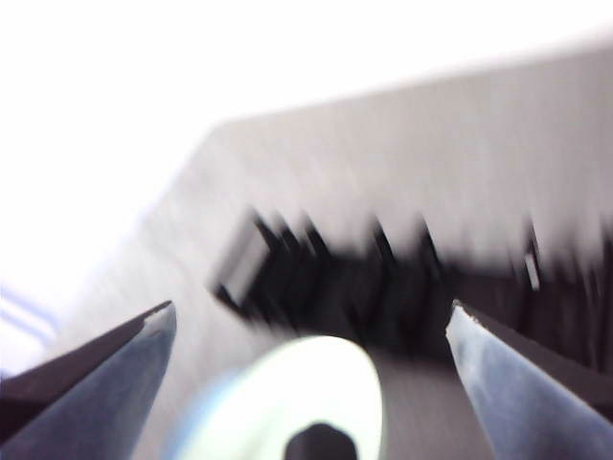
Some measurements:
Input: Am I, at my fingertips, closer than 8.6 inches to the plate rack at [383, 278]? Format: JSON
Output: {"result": false}
